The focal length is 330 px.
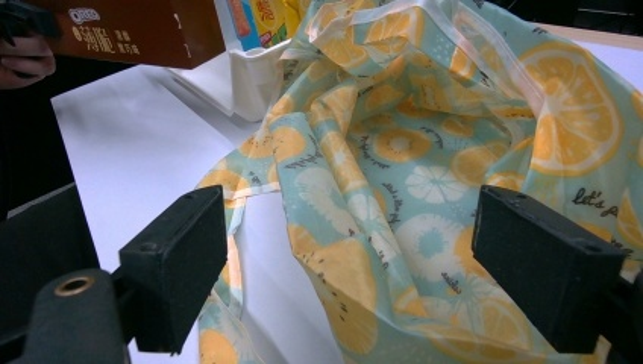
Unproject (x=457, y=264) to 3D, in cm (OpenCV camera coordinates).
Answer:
(7.7, 4.7, 18.7)

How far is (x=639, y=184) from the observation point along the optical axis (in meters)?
0.105

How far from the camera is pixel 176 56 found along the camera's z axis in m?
0.261

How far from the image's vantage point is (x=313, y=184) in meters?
0.141

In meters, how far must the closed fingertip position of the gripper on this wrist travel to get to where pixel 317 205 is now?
0.020

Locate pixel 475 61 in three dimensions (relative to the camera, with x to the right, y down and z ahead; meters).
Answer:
(0.073, -0.057, 0.155)

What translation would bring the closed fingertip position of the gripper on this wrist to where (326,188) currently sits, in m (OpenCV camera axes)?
(-0.006, -0.003, 0.033)

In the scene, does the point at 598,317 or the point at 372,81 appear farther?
the point at 372,81

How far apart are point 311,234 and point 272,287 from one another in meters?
0.098

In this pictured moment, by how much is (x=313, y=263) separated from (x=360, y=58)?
0.544 ft

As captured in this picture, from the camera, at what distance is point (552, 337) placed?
2.70 inches

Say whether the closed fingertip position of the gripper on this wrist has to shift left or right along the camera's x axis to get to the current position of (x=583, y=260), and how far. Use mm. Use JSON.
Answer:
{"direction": "right", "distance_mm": 41}

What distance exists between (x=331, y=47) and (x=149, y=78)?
375mm

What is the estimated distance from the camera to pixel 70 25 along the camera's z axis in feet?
0.967

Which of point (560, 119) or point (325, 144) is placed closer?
point (560, 119)

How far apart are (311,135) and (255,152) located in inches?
3.95

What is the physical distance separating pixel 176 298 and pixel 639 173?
0.139m

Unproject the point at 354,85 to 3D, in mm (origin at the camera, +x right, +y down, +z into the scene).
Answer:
(24, -70, 242)

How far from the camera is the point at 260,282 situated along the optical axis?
0.201 m

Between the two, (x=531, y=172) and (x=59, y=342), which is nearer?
(x=59, y=342)

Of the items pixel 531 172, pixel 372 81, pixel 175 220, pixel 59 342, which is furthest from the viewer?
pixel 372 81

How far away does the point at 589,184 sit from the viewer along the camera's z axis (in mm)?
114

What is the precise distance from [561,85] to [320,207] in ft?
0.334

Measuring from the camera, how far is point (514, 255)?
80 millimetres

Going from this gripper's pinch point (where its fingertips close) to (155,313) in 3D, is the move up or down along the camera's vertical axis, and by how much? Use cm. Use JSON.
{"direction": "down", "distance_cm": 2.0}

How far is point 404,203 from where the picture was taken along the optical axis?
22.6 cm

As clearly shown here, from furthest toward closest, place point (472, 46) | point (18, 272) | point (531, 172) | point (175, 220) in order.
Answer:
point (18, 272) → point (472, 46) → point (531, 172) → point (175, 220)
